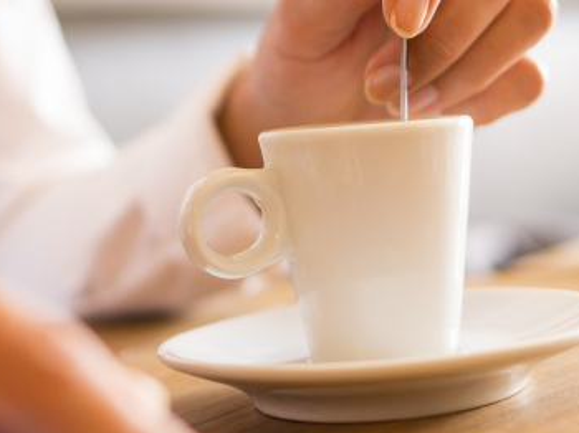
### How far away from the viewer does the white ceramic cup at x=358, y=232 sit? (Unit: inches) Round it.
16

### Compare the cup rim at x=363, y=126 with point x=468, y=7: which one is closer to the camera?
cup rim at x=363, y=126

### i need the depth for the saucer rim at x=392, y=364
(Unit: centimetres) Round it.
36

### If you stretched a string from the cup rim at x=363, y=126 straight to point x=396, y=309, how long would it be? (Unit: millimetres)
56

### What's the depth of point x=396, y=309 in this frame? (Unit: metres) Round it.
0.42

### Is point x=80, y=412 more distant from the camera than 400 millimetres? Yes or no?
No.

